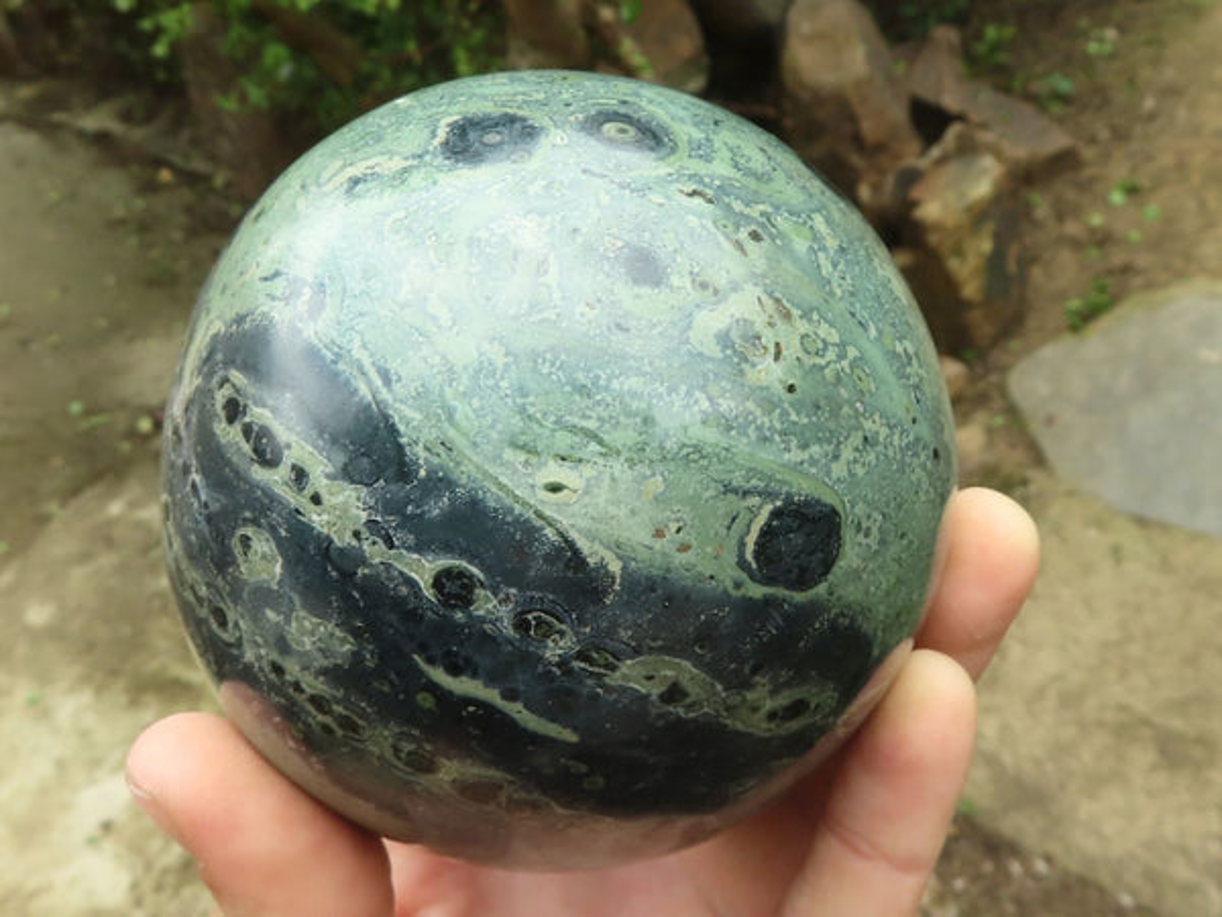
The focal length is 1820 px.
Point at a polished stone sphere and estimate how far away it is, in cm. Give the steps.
Location: (554, 471)
Edges: (390, 832), (707, 104)
Size in the image = sqrt((707 - 390)**2 + (832 - 104)**2) = 794 px
Real size ~ 10.4 cm
Depth = focal length * real size / size in the image = 1820 * 10.4 / 794 = 23.8 cm
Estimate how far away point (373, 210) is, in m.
0.243
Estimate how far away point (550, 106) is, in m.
0.255
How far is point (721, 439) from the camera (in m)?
0.232
